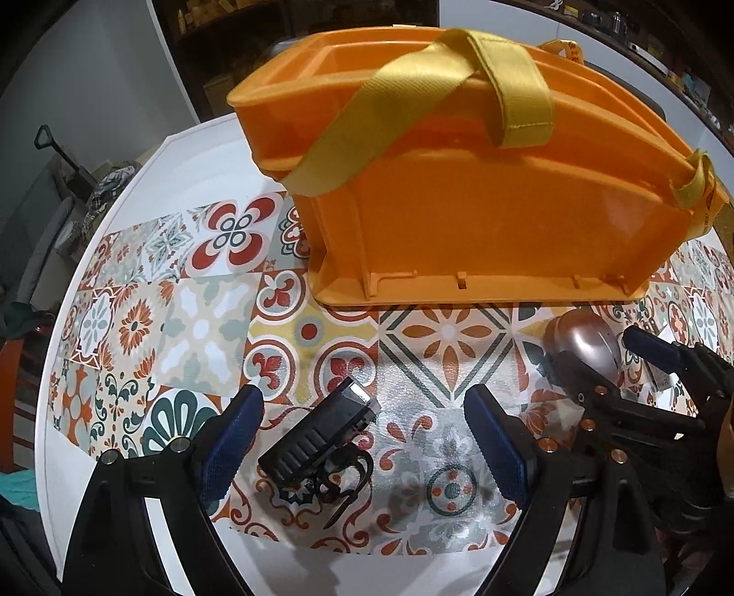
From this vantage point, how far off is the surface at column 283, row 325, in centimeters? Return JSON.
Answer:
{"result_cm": 19.0}
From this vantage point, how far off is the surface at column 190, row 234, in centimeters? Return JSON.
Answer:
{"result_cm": 24.9}
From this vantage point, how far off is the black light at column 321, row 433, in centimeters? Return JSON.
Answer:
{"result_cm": 13.0}
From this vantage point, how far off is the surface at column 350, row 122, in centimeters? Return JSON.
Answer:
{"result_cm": 6.7}
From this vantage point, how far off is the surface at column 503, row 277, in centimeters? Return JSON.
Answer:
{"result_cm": 17.3}
